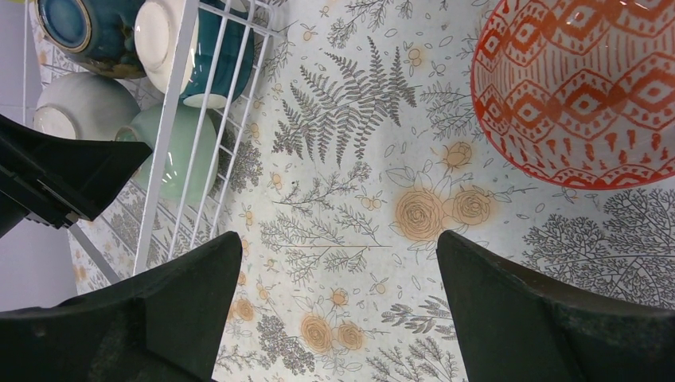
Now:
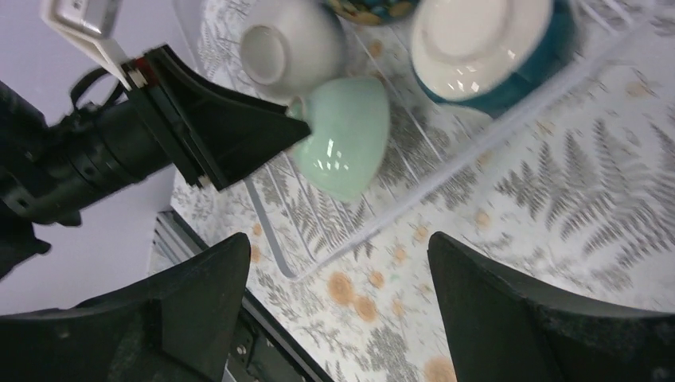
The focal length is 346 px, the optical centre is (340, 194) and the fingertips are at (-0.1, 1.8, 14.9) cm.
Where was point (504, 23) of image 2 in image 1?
[170, 23]
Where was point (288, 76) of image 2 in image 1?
[82, 135]
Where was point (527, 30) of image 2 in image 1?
[184, 18]
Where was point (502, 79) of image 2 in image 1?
[193, 61]
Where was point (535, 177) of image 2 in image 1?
[288, 127]
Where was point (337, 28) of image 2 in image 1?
[117, 87]
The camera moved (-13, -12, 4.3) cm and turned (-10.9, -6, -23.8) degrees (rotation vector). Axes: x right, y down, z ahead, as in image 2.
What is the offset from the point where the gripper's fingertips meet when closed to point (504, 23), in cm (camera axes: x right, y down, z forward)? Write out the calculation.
In image 1: (170, 23)
Lens distortion: small
Corrected for the turn = (170, 23) rotated by (10.9, 6, 23.8) degrees = (296, -114)
Parallax in x = 296 − 504 = -208 px
Pixels from centre = 296 − 340 = -44 px
Depth = (focal length × move right − pixels from centre × move ahead) ÷ parallax = (346 × (-13) − (-44) × 4.3) ÷ (-208) = (-4498 − (-189.2)) ÷ (-208) = -4308.8 ÷ (-208) = 20.7 cm
Right of the camera ≈ 9.9 cm
Down from the camera ≈ -10.4 cm
Offset = (right, down, depth) − fingertips = (9.9, -10.4, 20.7) − (-0.1, 1.8, 14.9) = (10.0, -12.2, 5.8) cm
Would the fingertips close on that exact spot? no
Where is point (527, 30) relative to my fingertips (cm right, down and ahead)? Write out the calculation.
In image 1: (184, 18)
Lens distortion: small
Corrected for the turn = (184, 18) rotated by (10.9, 6, 23.8) degrees = (312, -115)
Parallax in x = 312 − 527 = -215 px
Pixels from centre = 312 − 340 = -28 px
Depth = (focal length × move right − pixels from centre × move ahead) ÷ parallax = (346 × (-13) − (-28) × 4.3) ÷ (-215) = (-4498 − (-120.4)) ÷ (-215) = -4377.6 ÷ (-215) = 20.4 cm
Right of the camera ≈ 11.2 cm
Down from the camera ≈ -9.8 cm
Offset = (right, down, depth) − fingertips = (11.2, -9.8, 20.4) − (-0.1, 1.8, 14.9) = (11.3, -11.6, 5.5) cm
Would the fingertips close on that exact spot? no
